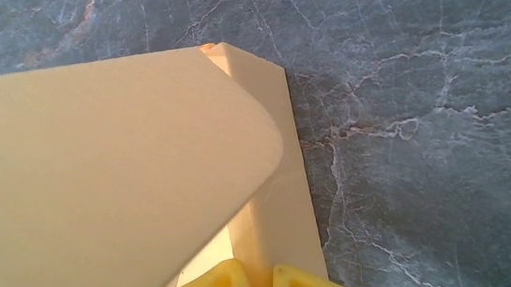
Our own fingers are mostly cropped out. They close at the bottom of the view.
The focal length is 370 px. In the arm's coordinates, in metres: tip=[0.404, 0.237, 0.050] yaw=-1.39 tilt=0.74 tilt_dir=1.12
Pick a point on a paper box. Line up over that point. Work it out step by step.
Paper box: at (271, 203)
Going straight down, the gripper lands at: (318, 253)
Error right in the picture ~ -0.005 m
Error up in the picture ~ 0.018 m
Picture right, in the arm's axes = (cos(yaw), sin(yaw)) = (cos(-1.39), sin(-1.39)) = (0.180, -0.984)
Picture up, in the arm's axes = (-sin(yaw), cos(yaw)) = (0.984, 0.180)
Move = error right * picture right + error up * picture up = -0.005 * (0.180, -0.984) + 0.018 * (0.984, 0.180) = (0.017, 0.008) m
Target = tip + move = (0.404, 0.237) + (0.017, 0.008) = (0.421, 0.245) m
Length of the move = sqrt(0.017**2 + 0.008**2) = 0.019 m
Lined up before moving (within 0.02 m)? 0.019 < 0.02, so yes
